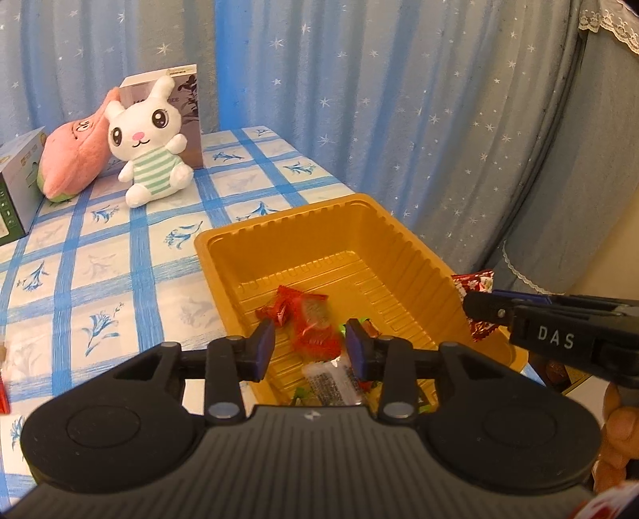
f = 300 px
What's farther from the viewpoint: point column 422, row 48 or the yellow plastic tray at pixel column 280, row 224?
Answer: Point column 422, row 48 is further away.
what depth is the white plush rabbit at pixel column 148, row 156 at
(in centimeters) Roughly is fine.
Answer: The camera is 38 cm from the white plush rabbit at pixel column 148, row 156.
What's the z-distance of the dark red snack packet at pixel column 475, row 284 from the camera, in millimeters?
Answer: 189 mm or so.
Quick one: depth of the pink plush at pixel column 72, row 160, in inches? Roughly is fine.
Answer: The depth is 14 in.
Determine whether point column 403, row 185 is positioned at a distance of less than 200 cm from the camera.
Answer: yes
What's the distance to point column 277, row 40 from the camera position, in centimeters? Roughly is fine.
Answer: Its depth is about 57 cm.
